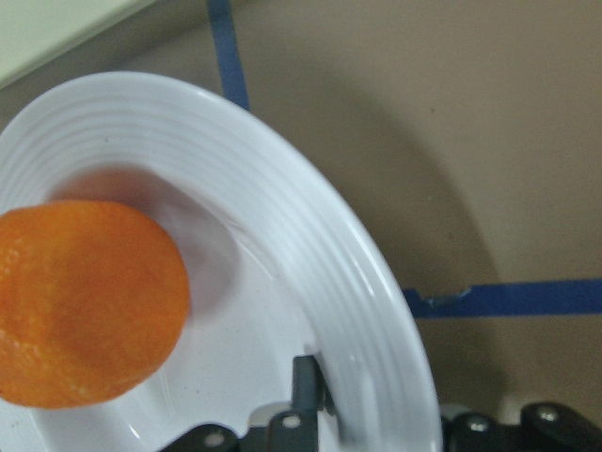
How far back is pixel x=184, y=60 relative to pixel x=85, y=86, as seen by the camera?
about 24 millimetres
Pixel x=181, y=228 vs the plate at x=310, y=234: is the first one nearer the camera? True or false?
false
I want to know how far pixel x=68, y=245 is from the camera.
about 135 millimetres
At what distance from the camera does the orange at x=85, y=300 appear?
about 131 millimetres
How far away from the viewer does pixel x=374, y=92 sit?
about 133 millimetres
